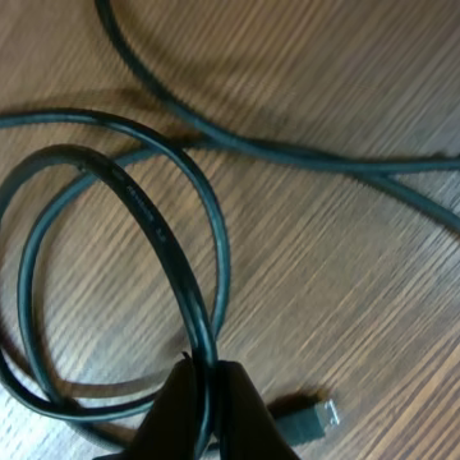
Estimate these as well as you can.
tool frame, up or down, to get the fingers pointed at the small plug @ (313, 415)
down
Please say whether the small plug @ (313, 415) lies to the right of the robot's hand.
Yes
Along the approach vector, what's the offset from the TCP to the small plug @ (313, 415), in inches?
2.0
